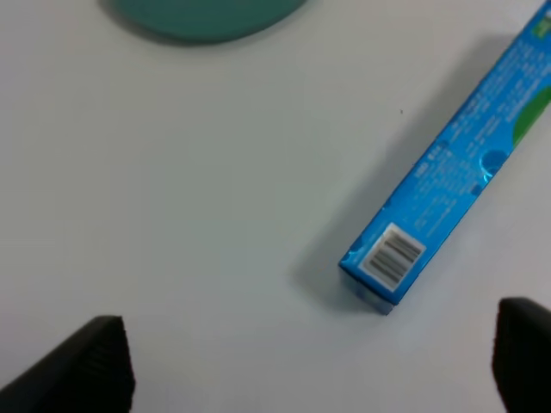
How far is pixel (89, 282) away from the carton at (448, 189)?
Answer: Looks like 266 millimetres.
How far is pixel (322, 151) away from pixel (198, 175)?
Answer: Looks like 99 millimetres.
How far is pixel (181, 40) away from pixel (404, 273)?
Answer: Looks like 295 millimetres.
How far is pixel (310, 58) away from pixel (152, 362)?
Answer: Looks like 265 millimetres.
